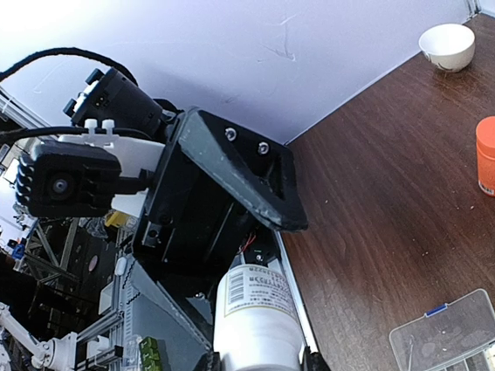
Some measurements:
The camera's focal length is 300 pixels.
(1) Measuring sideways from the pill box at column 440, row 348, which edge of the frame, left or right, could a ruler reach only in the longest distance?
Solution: Left.
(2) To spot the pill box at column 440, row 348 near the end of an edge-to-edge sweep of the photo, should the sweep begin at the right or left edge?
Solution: Left.
